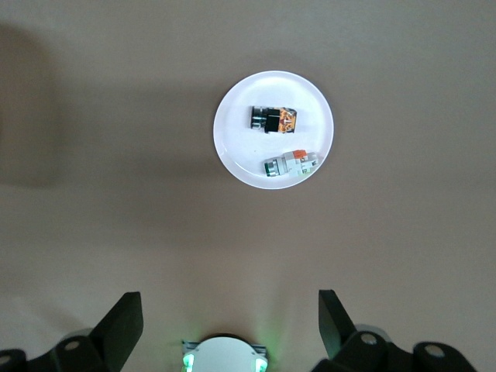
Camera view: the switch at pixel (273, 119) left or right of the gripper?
right
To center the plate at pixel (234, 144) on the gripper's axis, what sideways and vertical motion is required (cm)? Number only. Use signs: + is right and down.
[-1.1, -9.1]
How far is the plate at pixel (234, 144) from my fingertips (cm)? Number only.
34.5
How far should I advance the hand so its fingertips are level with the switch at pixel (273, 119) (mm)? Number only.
294
